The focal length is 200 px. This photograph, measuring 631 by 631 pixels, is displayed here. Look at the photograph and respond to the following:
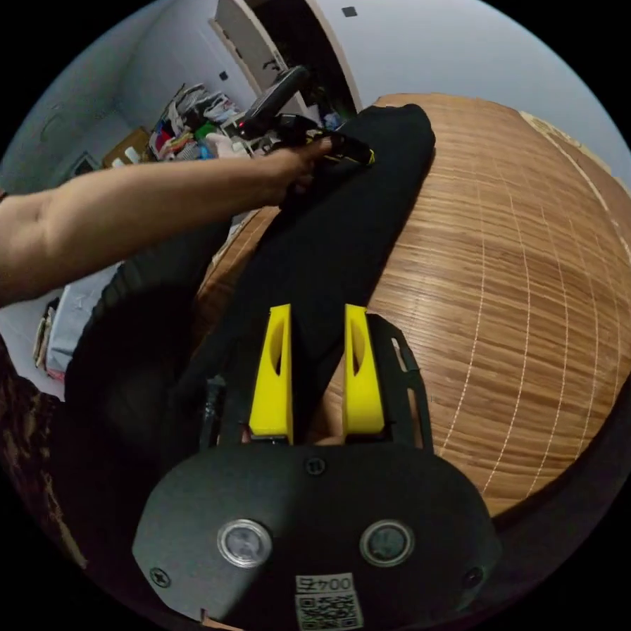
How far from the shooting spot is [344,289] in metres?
0.217

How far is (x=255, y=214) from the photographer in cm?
40.1

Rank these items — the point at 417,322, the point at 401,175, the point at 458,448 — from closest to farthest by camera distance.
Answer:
the point at 458,448 → the point at 417,322 → the point at 401,175

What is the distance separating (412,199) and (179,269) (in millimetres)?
450

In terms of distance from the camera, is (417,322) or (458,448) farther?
(417,322)

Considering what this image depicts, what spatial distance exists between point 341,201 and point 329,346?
217mm

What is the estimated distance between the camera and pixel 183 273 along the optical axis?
34.9cm

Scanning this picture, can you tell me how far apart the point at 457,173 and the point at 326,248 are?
1.075 feet

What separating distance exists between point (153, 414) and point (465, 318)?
16.72 inches

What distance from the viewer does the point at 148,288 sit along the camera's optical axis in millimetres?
291

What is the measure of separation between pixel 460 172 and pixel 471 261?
0.242 metres

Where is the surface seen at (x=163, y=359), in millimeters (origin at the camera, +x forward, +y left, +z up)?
(265, 251, -72)

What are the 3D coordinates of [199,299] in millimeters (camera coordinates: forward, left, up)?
(347, 226, 31)

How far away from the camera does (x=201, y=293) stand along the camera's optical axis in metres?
0.354

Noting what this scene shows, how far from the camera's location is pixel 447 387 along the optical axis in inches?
6.17

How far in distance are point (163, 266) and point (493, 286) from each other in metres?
0.548

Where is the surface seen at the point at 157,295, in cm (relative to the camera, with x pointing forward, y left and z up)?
(29.7, 29.4, 3.7)

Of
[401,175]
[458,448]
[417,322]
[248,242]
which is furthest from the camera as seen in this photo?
[248,242]

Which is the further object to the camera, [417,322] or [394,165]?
[394,165]

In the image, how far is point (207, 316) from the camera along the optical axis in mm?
318

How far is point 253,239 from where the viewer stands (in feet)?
1.175

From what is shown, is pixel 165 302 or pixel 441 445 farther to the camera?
pixel 165 302

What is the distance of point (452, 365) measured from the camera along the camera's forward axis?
163mm
